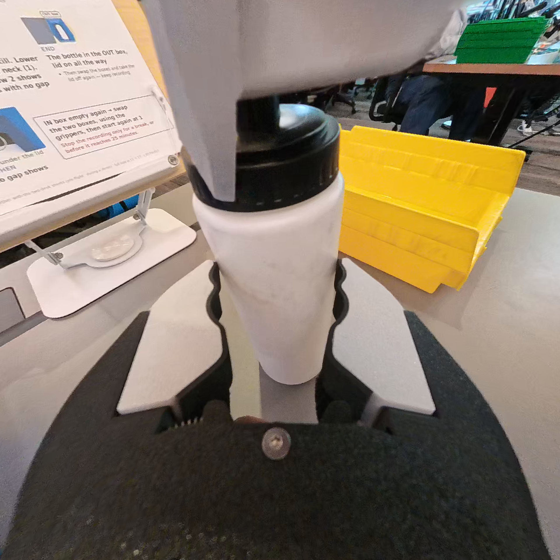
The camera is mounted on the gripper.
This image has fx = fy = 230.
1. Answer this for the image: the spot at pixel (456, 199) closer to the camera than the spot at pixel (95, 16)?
No
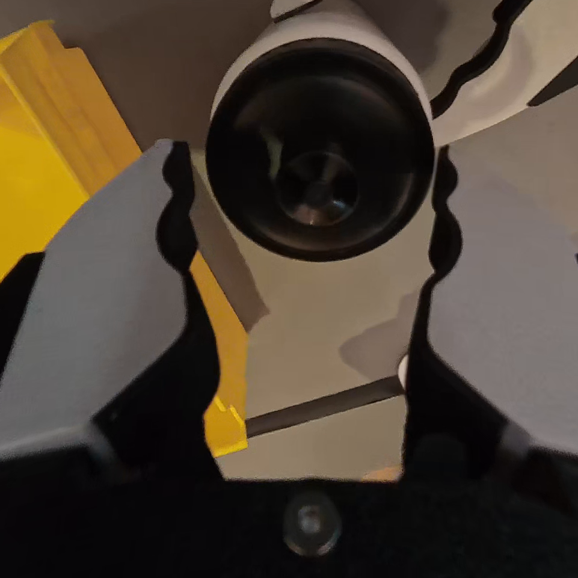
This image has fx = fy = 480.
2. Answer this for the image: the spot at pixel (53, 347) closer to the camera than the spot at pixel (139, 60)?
Yes
